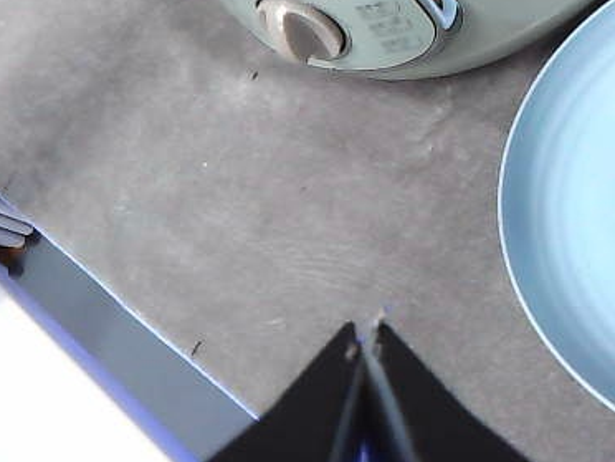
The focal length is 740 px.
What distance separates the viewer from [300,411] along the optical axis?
0.098m

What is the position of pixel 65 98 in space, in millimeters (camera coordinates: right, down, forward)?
(-168, -93, 533)

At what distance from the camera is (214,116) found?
44.8 cm

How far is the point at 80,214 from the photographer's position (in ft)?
1.594

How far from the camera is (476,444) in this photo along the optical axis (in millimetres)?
89

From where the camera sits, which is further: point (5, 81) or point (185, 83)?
point (5, 81)

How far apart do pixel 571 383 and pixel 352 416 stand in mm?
215

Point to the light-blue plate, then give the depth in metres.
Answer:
[600,283], 0.293 metres

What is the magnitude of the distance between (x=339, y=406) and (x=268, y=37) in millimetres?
252

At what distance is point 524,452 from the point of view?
0.970 ft

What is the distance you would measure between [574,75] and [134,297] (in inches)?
10.59

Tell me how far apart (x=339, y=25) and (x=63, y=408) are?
275 mm

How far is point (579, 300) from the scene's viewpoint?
29.2cm

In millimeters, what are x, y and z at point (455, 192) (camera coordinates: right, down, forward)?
(70, -18, 346)

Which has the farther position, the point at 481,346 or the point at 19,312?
the point at 19,312

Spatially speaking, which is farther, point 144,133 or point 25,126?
point 25,126

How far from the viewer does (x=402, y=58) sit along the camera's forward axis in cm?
31.2

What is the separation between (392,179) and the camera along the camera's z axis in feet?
1.203
